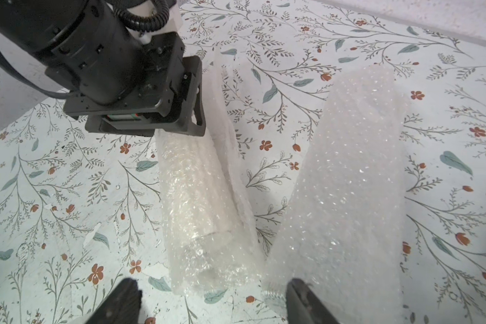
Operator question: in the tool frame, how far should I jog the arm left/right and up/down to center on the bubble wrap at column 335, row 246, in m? Right 0.088 m and down 0.046 m.
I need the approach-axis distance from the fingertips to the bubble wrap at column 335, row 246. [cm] ~6.9 cm.
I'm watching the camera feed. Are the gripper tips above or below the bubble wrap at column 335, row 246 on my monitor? Below.
